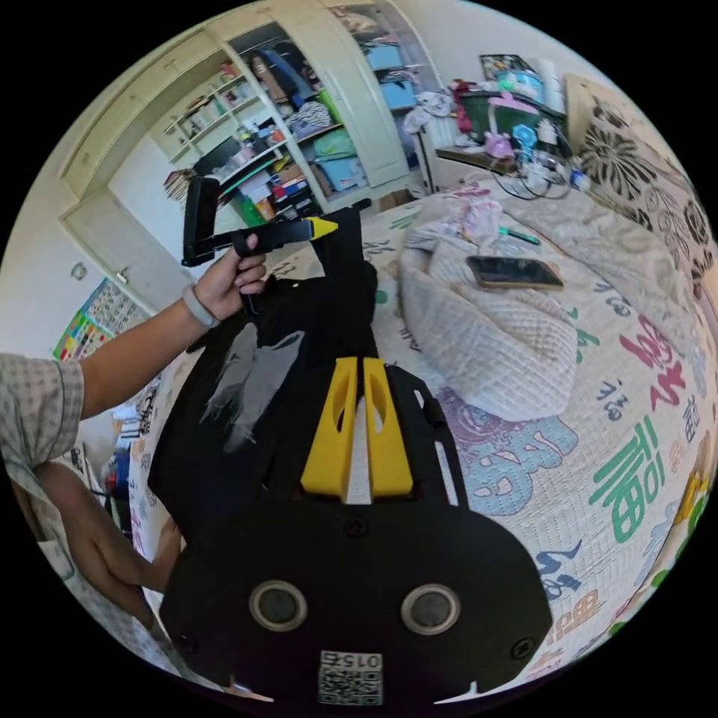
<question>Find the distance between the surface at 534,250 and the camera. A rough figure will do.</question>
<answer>29 cm</answer>
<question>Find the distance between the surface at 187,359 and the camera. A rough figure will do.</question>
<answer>51 cm</answer>
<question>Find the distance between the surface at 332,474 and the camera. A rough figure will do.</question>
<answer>6 cm</answer>
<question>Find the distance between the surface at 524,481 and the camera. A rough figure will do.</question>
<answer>16 cm</answer>
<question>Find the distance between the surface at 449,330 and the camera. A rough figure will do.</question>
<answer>23 cm</answer>
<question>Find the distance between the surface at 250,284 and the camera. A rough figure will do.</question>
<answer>24 cm</answer>
